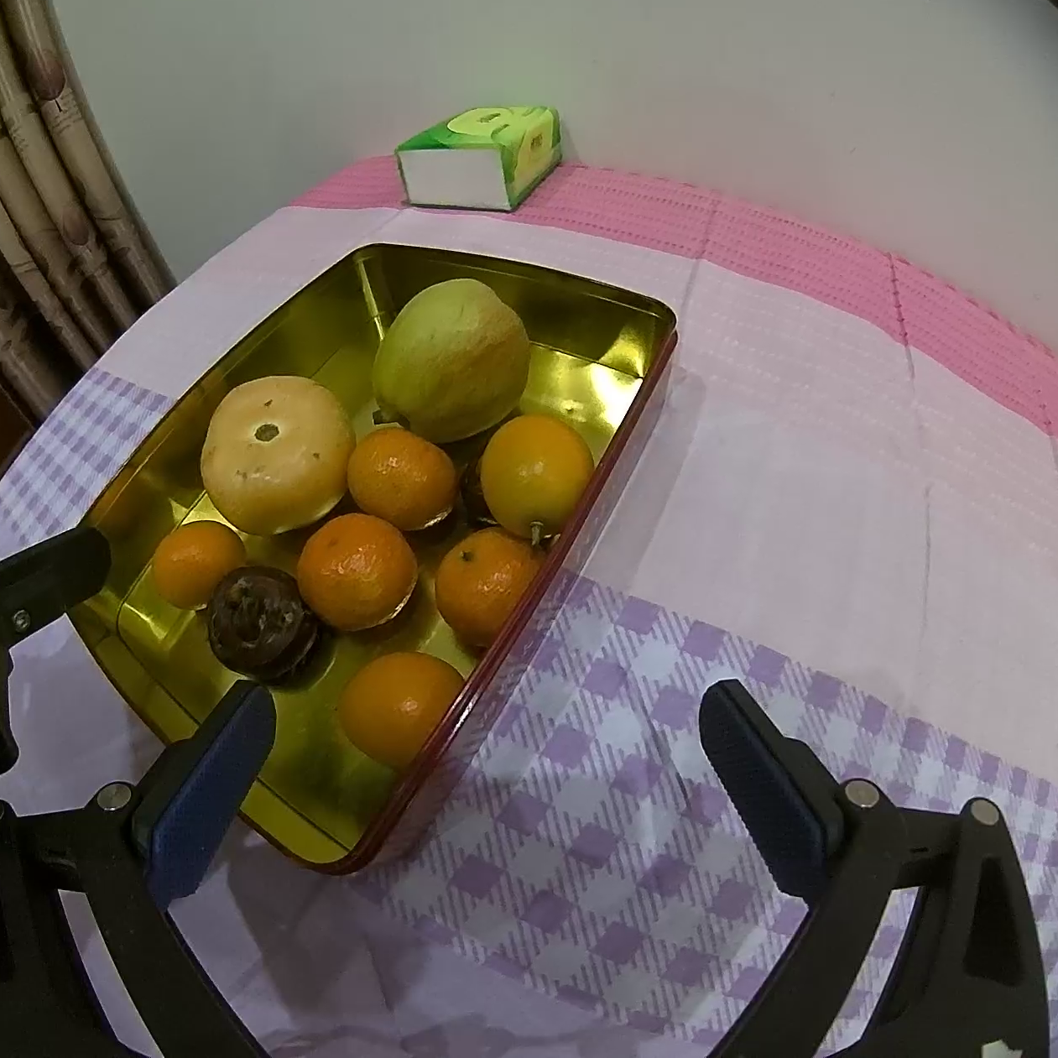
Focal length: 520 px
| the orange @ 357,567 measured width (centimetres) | 4.0 |
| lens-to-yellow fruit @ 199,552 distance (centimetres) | 17.8 |
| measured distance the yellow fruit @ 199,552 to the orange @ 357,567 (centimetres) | 7.1 |
